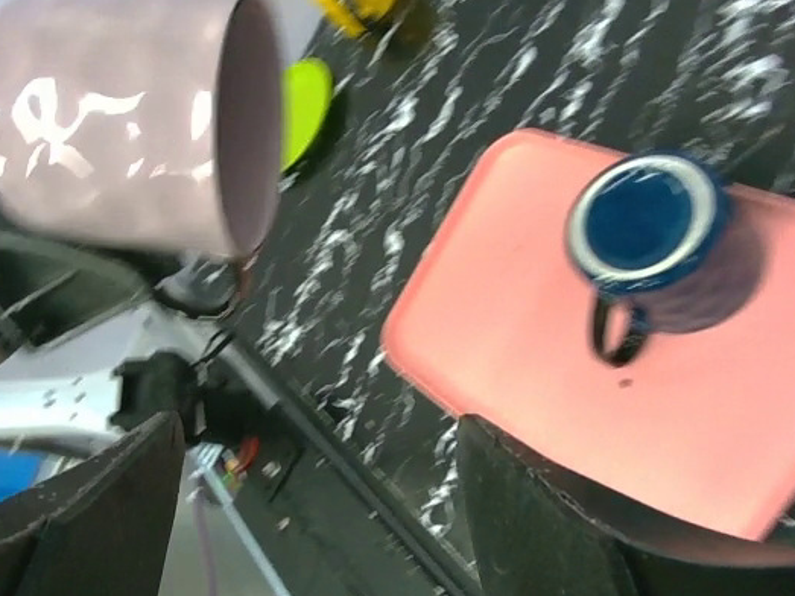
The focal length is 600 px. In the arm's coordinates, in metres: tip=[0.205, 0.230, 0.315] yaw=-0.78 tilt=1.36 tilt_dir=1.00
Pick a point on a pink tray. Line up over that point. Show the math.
Pink tray: at (692, 429)
Going straight down, the gripper lands at: (678, 513)
Offset right in the picture ~ 0.019 m
Offset up in the picture ~ 0.047 m
Picture right, in the arm's axes = (cos(yaw), sin(yaw)) = (cos(-0.78), sin(-0.78)) = (0.711, -0.703)
Picture up, in the arm's axes = (-sin(yaw), cos(yaw)) = (0.703, 0.711)
Move = offset right * picture right + offset up * picture up = 0.019 * (0.711, -0.703) + 0.047 * (0.703, 0.711) = (0.047, 0.020) m
Goal = tip + move = (0.205, 0.230) + (0.047, 0.020) = (0.252, 0.250) m
Length of the move = sqrt(0.047**2 + 0.020**2) = 0.051 m
Already lined up (within 0.02 m)? 0.051 >= 0.02, so no
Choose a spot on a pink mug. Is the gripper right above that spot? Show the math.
Pink mug: at (125, 113)
Going straight down, the gripper lands at: (678, 513)
Offset right in the picture ~ -0.033 m
Offset up in the picture ~ 0.091 m
Picture right, in the arm's axes = (cos(yaw), sin(yaw)) = (cos(-0.78), sin(-0.78)) = (0.711, -0.703)
Picture up, in the arm's axes = (-sin(yaw), cos(yaw)) = (0.703, 0.711)
Move = offset right * picture right + offset up * picture up = -0.033 * (0.711, -0.703) + 0.091 * (0.703, 0.711) = (0.041, 0.088) m
Goal = tip + move = (0.205, 0.230) + (0.041, 0.088) = (0.246, 0.318) m
Length of the move = sqrt(0.041**2 + 0.088**2) = 0.097 m
Lined up (within 0.02 m)? 0.097 >= 0.02, so no
